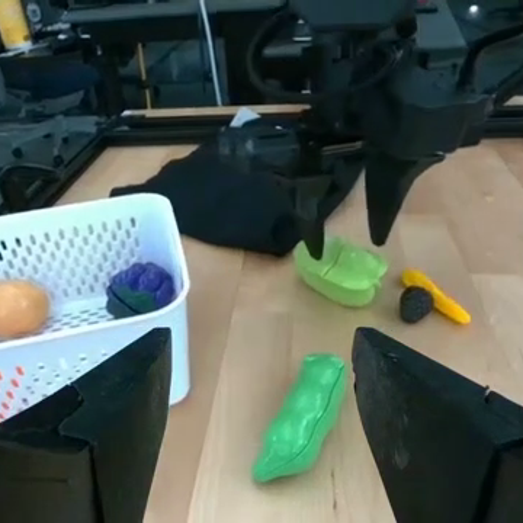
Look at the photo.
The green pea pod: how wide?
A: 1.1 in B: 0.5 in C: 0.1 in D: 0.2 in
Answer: A
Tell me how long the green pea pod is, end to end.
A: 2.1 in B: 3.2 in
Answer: B
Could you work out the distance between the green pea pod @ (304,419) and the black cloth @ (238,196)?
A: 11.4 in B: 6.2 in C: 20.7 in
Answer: A
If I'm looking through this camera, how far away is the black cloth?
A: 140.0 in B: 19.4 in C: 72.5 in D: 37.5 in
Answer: B
